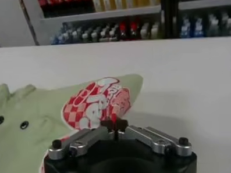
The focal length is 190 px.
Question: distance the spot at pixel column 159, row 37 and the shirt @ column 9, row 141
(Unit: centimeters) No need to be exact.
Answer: Somewhere around 114 centimeters.

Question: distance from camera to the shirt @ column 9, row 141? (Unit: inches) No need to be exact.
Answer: It's about 12 inches away.

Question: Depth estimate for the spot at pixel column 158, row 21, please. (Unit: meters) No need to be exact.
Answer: About 1.37 meters from the camera.

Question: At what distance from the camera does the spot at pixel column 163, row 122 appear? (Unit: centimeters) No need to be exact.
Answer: I'd say 30 centimeters.

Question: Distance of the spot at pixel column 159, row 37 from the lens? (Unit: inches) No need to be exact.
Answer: 50 inches from the camera.

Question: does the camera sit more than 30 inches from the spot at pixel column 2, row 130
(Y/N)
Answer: N

